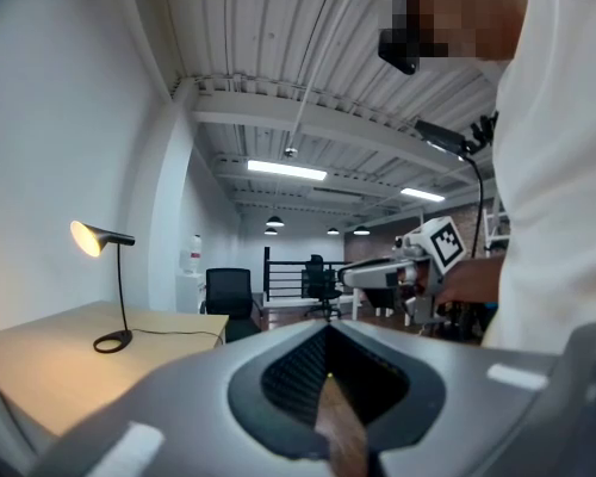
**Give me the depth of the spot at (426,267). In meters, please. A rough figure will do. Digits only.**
0.2

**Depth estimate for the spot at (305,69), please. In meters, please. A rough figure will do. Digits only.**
1.3

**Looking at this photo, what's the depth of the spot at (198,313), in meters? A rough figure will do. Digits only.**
1.8

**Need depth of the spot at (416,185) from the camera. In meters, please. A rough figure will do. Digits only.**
3.6

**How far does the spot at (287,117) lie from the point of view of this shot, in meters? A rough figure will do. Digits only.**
1.7

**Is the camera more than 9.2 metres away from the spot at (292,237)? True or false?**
False.

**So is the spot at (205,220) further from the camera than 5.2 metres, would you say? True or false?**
False.

